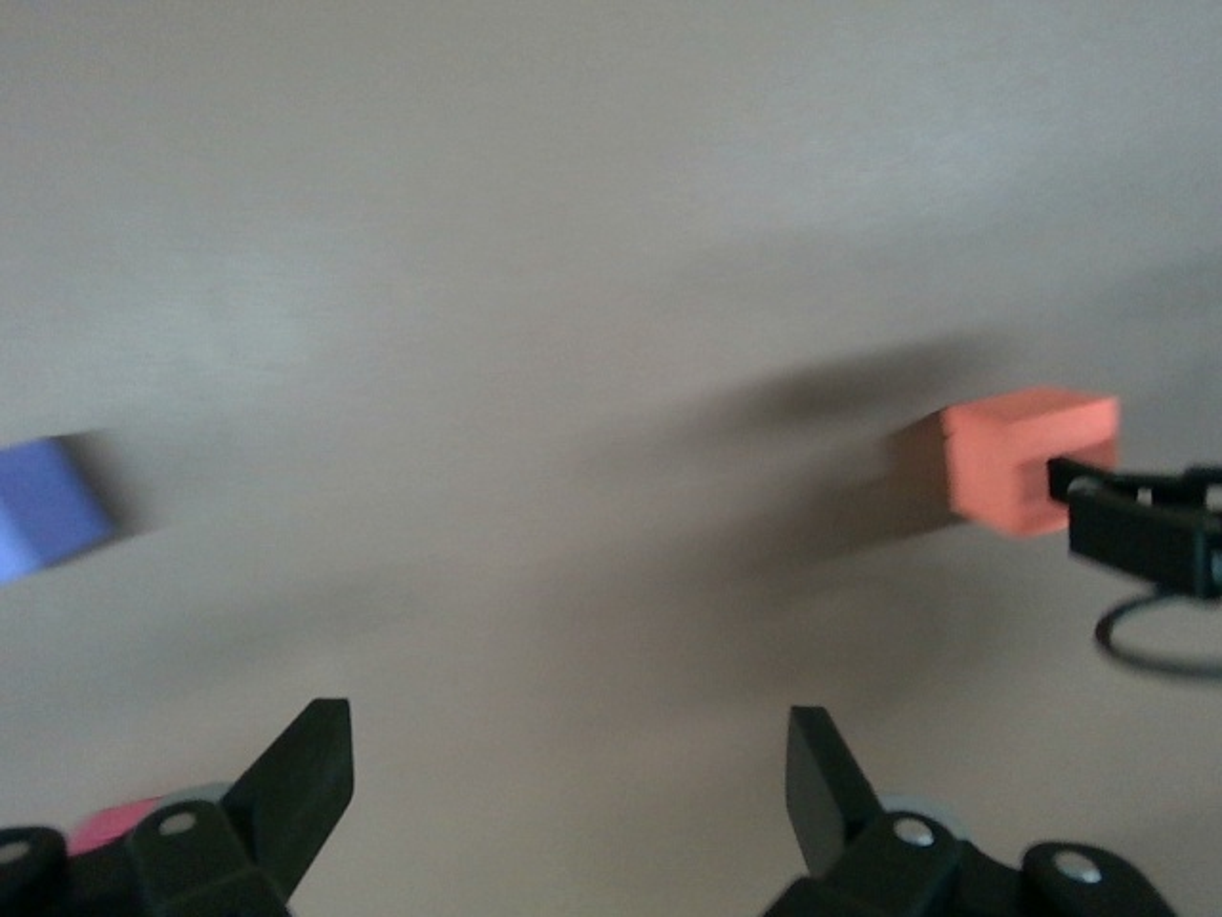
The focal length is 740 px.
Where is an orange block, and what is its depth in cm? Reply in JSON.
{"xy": [1022, 457], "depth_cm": 36.7}
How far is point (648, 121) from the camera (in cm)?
37.9
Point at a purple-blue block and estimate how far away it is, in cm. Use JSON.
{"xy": [42, 505], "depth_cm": 36.4}
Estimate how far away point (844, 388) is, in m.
0.42
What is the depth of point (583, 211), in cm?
38.6
